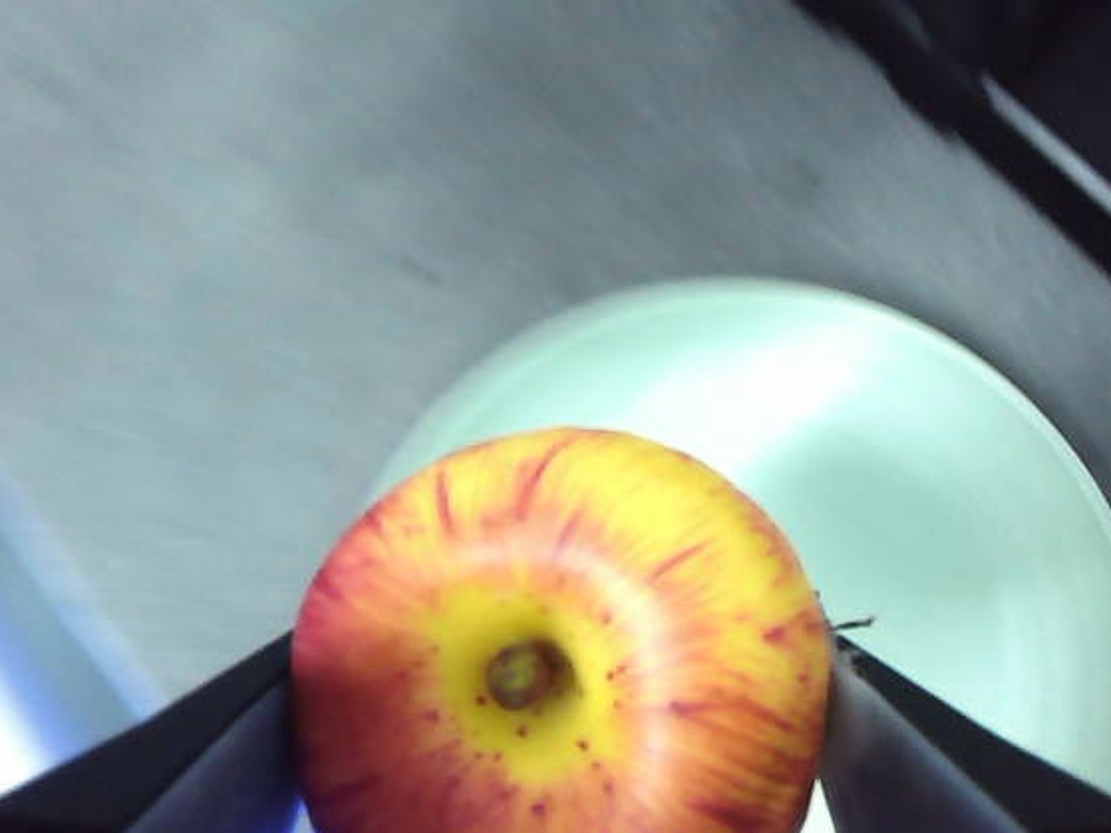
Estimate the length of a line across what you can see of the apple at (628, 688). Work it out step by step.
Real size ≈ 6.5 cm
Endpoints: (293, 692), (827, 686)
Size in the image = √((827 − 293)² + (692 − 686)²) = 534 px
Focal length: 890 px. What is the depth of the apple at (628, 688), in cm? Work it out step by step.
Distance = focal length × real size ÷ size in the image = 890 × 6.5 ÷ 534 = 10.8 cm
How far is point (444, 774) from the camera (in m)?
0.102
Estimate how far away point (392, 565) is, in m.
0.109
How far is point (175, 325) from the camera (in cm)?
29.8
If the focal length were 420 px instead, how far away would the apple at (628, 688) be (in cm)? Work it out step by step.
Distance = focal length × real size ÷ size in the image = 420 × 6.5 ÷ 534 = 5.1 cm
